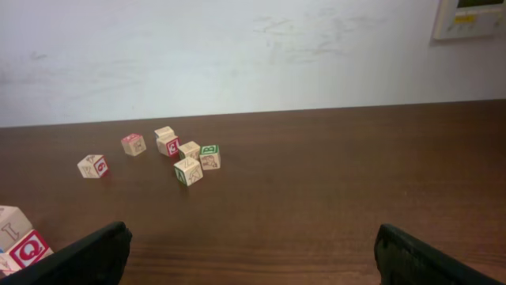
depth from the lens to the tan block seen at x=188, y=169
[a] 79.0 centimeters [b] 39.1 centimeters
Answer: b
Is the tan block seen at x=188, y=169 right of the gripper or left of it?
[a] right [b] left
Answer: b
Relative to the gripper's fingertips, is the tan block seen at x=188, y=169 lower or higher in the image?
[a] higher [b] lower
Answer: a
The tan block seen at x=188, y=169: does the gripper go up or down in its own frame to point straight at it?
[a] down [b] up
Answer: a
